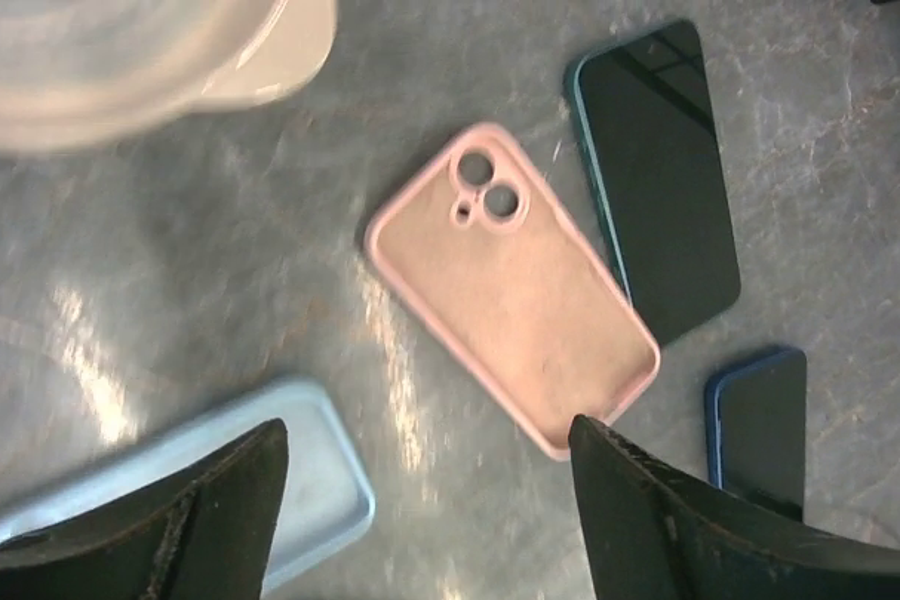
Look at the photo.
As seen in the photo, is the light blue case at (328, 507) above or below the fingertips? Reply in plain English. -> In the photo, the light blue case at (328, 507) is below the fingertips.
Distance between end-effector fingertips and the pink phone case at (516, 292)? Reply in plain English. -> Distance from the fingertips to the pink phone case at (516, 292): 13 cm.
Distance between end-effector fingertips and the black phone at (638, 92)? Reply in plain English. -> Distance from the fingertips to the black phone at (638, 92): 20 cm.
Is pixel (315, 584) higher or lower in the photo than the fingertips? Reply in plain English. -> Pixel (315, 584) is lower in the photo.
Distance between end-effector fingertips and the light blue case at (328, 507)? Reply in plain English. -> Distance from the fingertips to the light blue case at (328, 507): 13 cm.
